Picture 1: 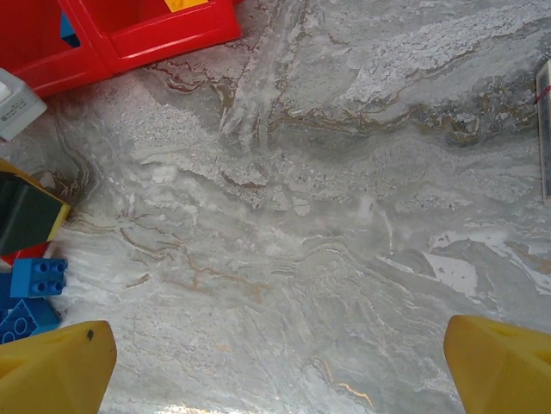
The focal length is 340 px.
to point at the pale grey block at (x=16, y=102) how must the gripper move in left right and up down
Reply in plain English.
18.3 centimeters to the left and 3.9 centimeters up should do it.
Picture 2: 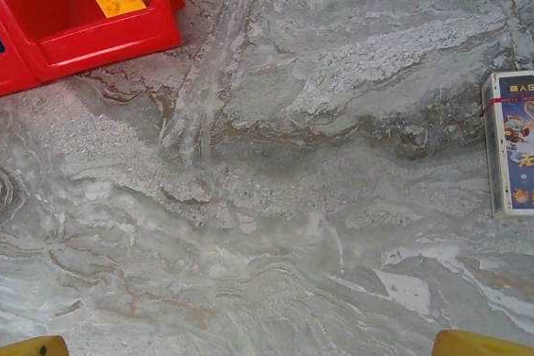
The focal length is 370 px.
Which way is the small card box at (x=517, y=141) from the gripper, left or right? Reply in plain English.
I'm going with right.
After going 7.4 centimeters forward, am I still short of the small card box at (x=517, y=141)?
yes
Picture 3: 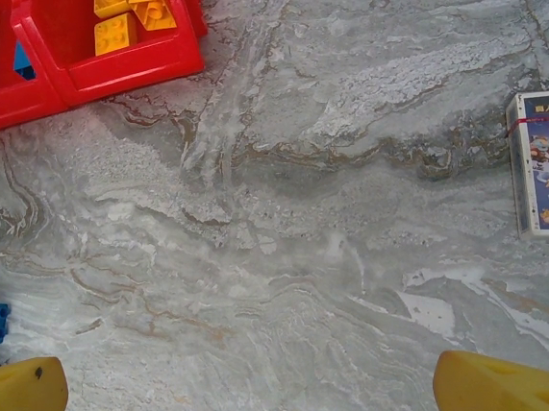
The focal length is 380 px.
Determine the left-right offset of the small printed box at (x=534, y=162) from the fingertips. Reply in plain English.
16.5 centimeters to the right, approximately.
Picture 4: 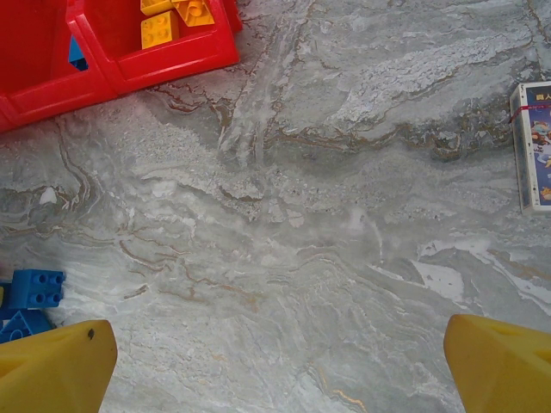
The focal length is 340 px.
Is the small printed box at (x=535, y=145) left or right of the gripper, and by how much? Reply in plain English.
I'd say 16.6 centimeters to the right.
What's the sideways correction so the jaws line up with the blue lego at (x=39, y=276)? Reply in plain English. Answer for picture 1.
19.9 centimeters to the left, approximately.
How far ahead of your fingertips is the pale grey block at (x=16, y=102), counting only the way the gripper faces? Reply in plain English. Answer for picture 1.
Around 17.4 centimeters forward.
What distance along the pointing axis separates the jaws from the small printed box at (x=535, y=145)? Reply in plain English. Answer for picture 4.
About 14.0 centimeters along the axis.
